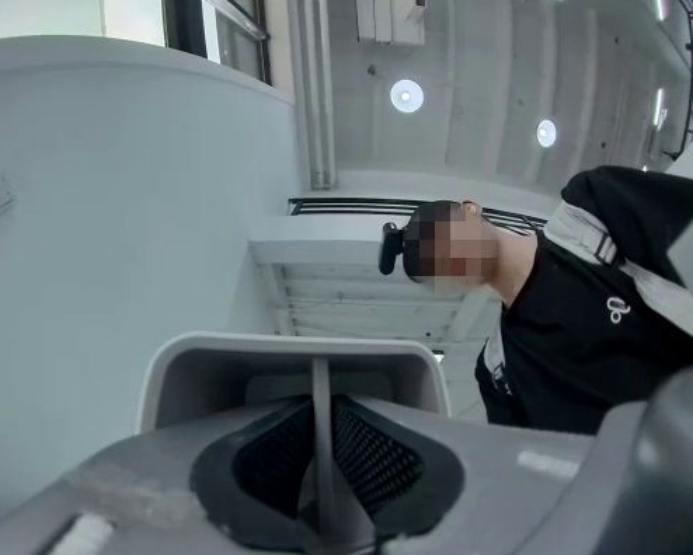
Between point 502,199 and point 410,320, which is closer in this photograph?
point 410,320

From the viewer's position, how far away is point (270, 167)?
1717 millimetres

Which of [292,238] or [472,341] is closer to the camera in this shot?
[292,238]

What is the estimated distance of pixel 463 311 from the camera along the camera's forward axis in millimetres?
1978

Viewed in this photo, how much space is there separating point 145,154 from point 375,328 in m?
2.29

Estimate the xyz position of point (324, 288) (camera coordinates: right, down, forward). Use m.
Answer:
(-0.201, 0.099, 1.972)

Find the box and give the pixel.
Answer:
(284, 360)

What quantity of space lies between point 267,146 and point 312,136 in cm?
157.9

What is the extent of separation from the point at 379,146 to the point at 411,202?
1.92 meters

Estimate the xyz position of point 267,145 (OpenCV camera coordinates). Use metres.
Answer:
(-0.658, -1.173, 1.610)

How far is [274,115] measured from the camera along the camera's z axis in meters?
1.72

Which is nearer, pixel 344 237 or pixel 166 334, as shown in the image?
pixel 166 334

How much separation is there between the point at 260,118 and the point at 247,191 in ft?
2.32

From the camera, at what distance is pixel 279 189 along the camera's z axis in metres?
2.01

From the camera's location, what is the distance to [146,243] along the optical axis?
543 mm

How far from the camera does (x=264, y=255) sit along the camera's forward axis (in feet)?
4.77

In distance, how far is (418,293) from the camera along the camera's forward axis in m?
2.00

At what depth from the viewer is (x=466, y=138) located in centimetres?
335.0
